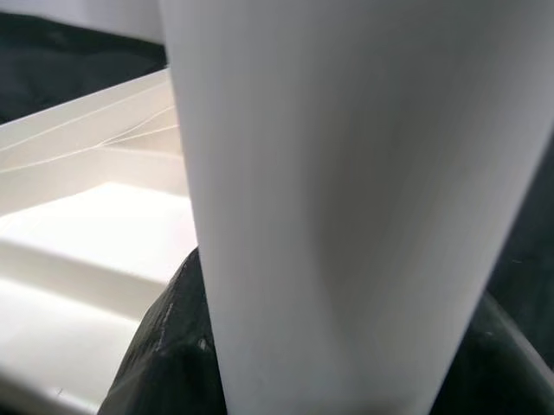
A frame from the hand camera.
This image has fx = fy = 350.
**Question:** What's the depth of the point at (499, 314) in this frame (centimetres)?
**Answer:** around 6.2 cm

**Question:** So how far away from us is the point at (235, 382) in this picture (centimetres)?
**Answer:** around 6.1 cm

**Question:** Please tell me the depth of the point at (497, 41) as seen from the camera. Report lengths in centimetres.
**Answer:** around 4.5 cm

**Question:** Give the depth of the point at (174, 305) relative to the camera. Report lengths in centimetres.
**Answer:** around 6.2 cm

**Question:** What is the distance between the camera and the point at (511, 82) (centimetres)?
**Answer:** around 4.9 cm

